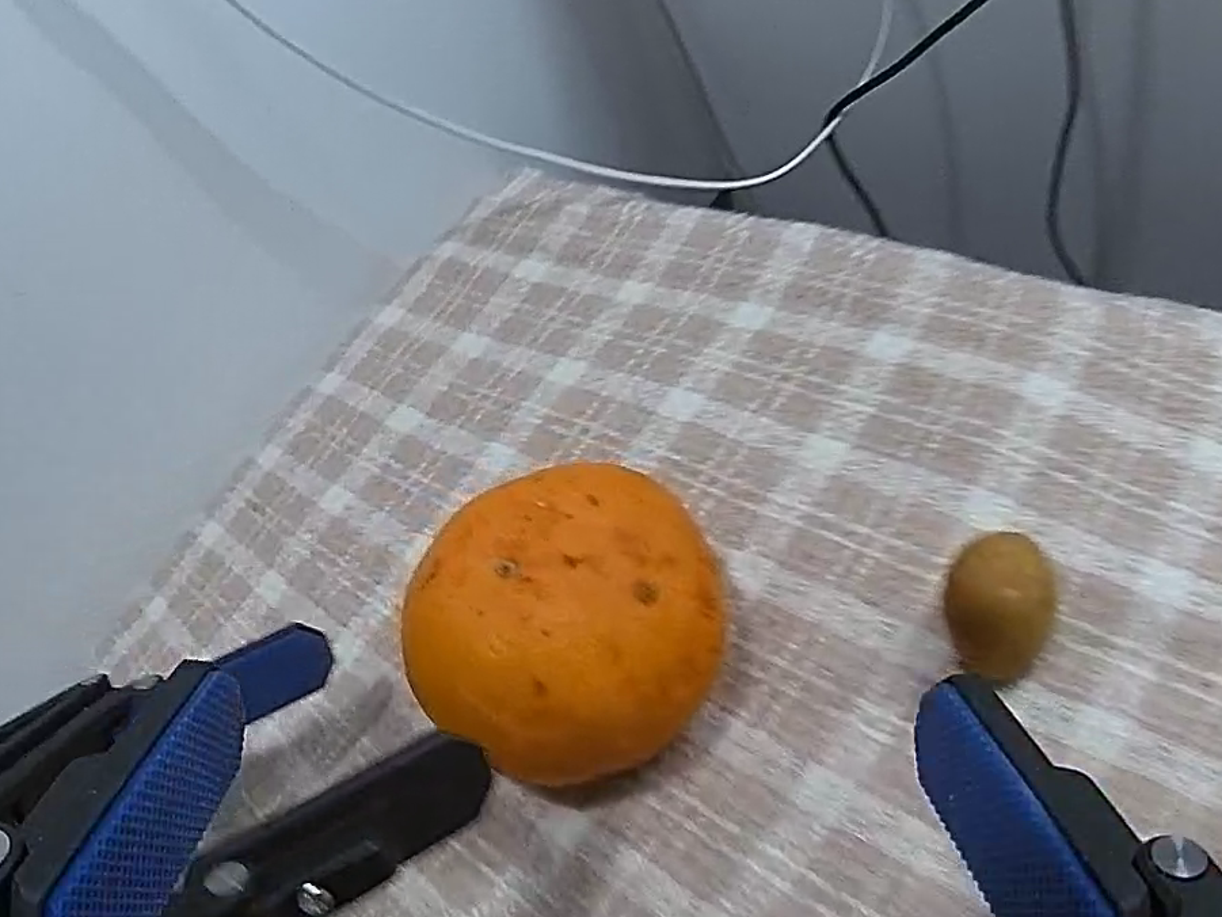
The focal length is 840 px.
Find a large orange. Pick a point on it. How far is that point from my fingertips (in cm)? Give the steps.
Where the fingertips would meet: at (580, 672), depth ≈ 12.9 cm
Large orange: at (563, 615), depth ≈ 16.1 cm
Ahead = object depth - fingertip depth = 16.1 - 12.9 = 3.2 cm
Right of the fingertips ≈ -0.3 cm
Down from the fingertips ≈ -0.3 cm
Straight-line distance = sqrt(ahead^2 + right^2 + down^2) = sqrt(3.2^2 + (-0.3)^2 + (-0.3)^2) = 3.2 cm
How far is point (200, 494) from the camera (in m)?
0.325
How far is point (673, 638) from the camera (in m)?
0.164
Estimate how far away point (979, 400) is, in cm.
20.0
